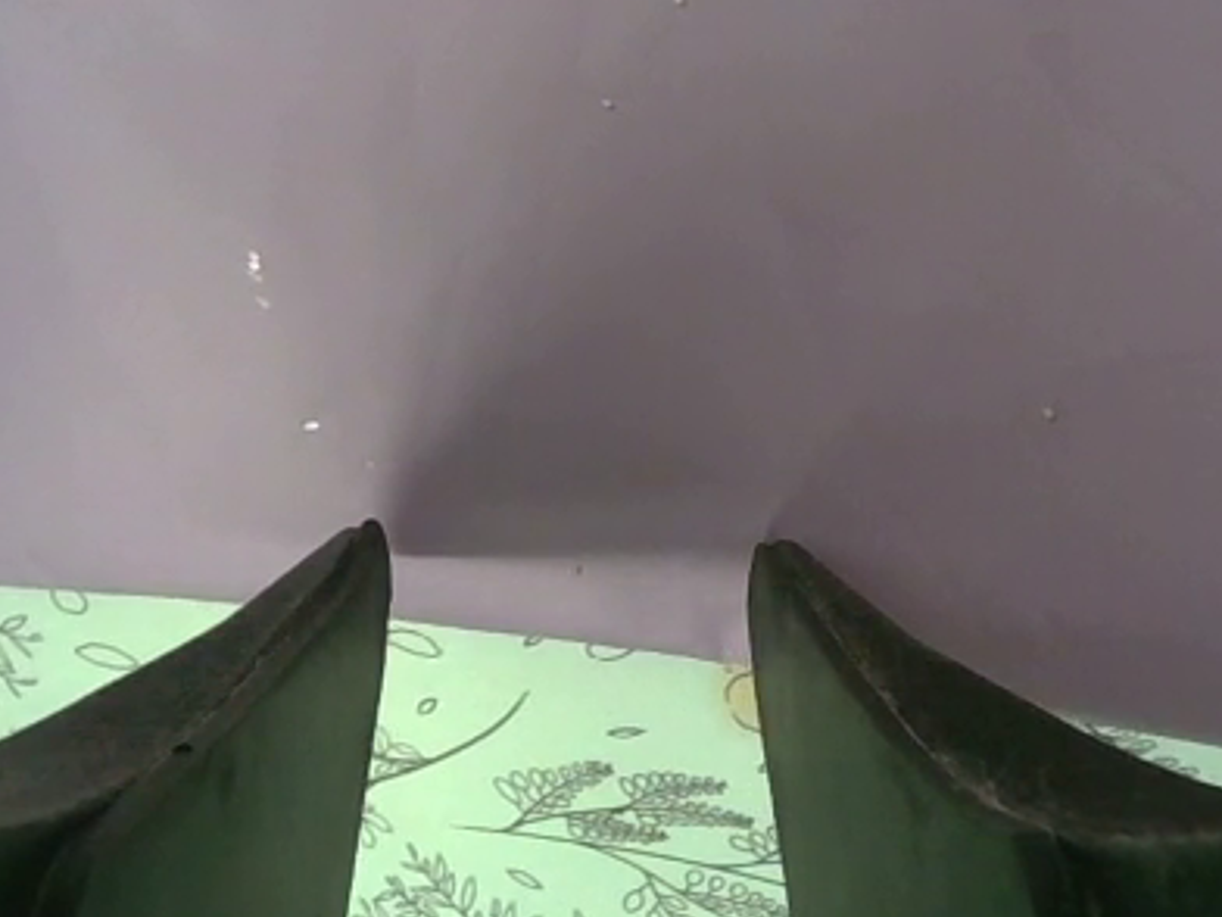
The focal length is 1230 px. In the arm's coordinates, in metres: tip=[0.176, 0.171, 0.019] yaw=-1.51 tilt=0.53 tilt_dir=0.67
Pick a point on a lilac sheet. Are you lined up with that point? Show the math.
Lilac sheet: pixel (169, 132)
Going straight down, the gripper lands at: (590, 526)
Gap right in the picture ~ -0.054 m
Gap up in the picture ~ 0.046 m
Picture right, in the arm's axes = (cos(yaw), sin(yaw)) = (cos(-1.51), sin(-1.51)) = (0.061, -0.998)
Picture up, in the arm's axes = (-sin(yaw), cos(yaw)) = (0.998, 0.061)
Move = gap right * picture right + gap up * picture up = -0.054 * (0.061, -0.998) + 0.046 * (0.998, 0.061) = (0.043, 0.057) m
Goal = tip + move = (0.176, 0.171) + (0.043, 0.057) = (0.219, 0.228) m
Length of the move = sqrt(0.043**2 + 0.057**2) = 0.071 m
Lined up (within 0.02 m)? 0.071 >= 0.02, so no
